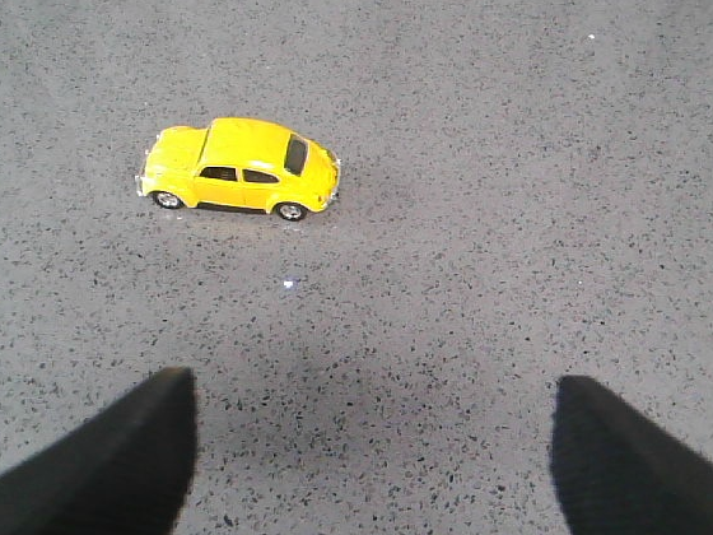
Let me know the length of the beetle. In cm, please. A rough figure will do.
11
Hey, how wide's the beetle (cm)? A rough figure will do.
5
